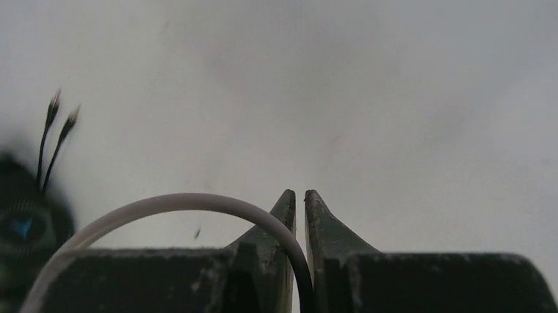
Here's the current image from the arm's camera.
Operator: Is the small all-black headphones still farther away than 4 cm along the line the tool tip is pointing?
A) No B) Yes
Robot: B
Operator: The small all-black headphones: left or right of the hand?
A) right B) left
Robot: B
